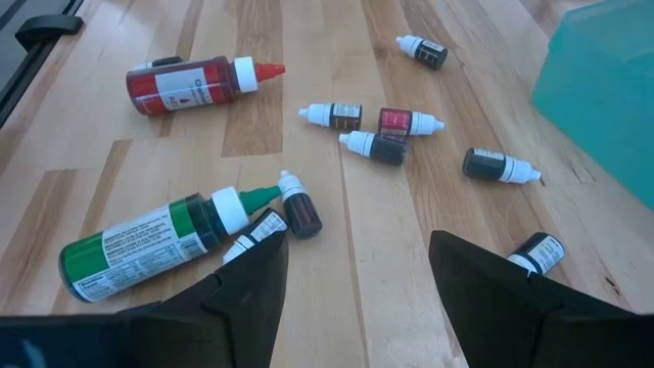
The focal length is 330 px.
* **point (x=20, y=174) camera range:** 24 cm
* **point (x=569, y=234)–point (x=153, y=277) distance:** 26 cm
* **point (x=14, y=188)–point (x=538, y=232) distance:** 36 cm
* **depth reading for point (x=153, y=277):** 20 cm
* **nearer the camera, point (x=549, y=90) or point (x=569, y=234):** Point (x=569, y=234)
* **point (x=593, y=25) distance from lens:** 24 cm
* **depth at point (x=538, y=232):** 21 cm
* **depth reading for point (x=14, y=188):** 24 cm
